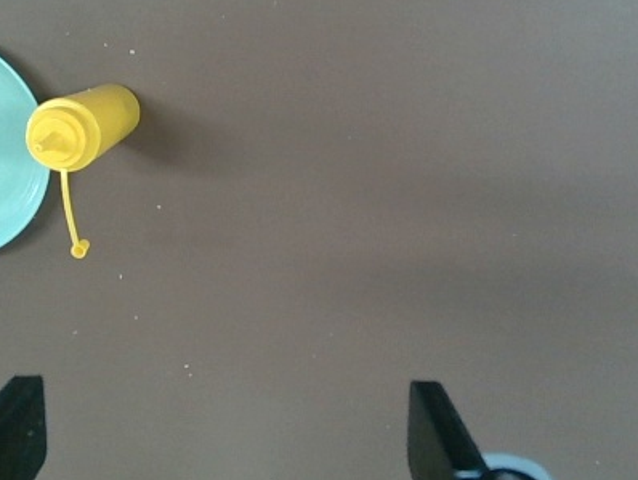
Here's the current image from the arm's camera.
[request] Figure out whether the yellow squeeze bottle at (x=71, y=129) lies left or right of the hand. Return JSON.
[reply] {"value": "left"}
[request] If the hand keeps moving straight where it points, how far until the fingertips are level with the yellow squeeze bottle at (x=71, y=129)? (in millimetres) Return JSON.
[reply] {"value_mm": 234}
